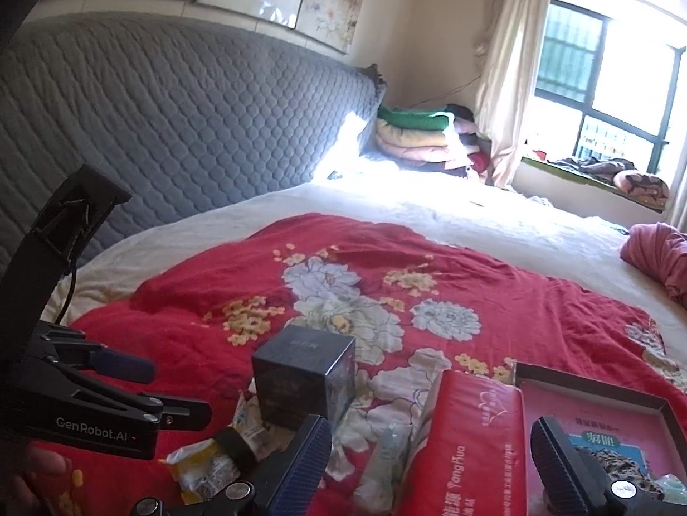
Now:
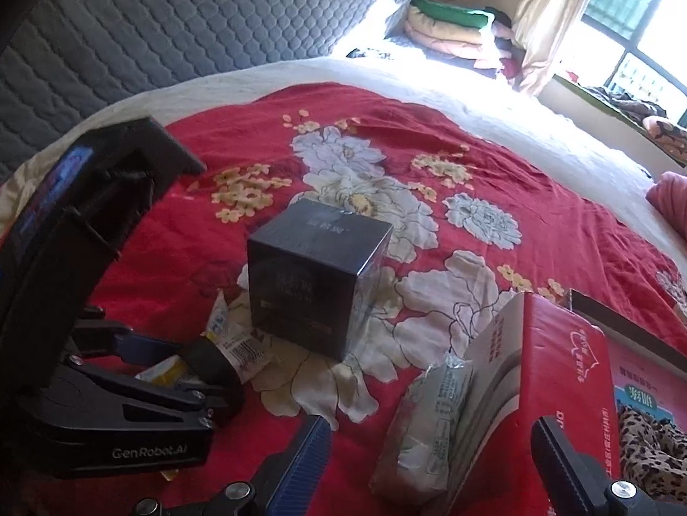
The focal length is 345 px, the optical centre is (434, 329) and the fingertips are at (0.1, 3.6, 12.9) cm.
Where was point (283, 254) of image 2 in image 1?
[276, 366]
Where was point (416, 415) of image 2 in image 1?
[369, 463]
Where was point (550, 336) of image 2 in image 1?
[461, 398]
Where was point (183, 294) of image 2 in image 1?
[209, 397]
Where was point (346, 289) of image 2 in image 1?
[320, 386]
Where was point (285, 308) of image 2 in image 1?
[283, 405]
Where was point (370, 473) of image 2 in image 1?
[348, 515]
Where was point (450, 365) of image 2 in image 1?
[391, 427]
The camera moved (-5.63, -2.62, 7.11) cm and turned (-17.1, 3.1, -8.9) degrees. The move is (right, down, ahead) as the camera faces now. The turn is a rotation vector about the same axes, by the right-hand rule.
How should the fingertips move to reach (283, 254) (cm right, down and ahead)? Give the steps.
In image 1: (276, 366)
Lens distortion: too large to triangulate
Estimated depth ≈ 17.8 cm
Right of the camera ≈ -8.5 cm
Down from the camera ≈ -4.2 cm
From the fingertips = (right, down, depth) − fingertips = (-8.5, -4.2, 17.8) − (0.1, 3.6, 12.9) = (-8.6, -7.8, 4.9) cm
If I closed now, would that point be between the fingertips? no
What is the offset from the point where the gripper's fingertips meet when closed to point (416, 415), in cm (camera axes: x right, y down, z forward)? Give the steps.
In image 1: (369, 463)
Lens distortion: too large to triangulate
Estimated depth ≈ 16.1 cm
Right of the camera = (x − centre x) × depth / focal length = (416 − 434) × 16.1 / 345 = -0.8 cm
Down from the camera = (y − centre y) × depth / focal length = (415 − 329) × 16.1 / 345 = 4.0 cm
From the fingertips = (right, down, depth) − fingertips = (-0.8, 4.0, 16.1) − (0.1, 3.6, 12.9) = (-0.9, 0.4, 3.2) cm
If I closed now, would that point be between the fingertips? no
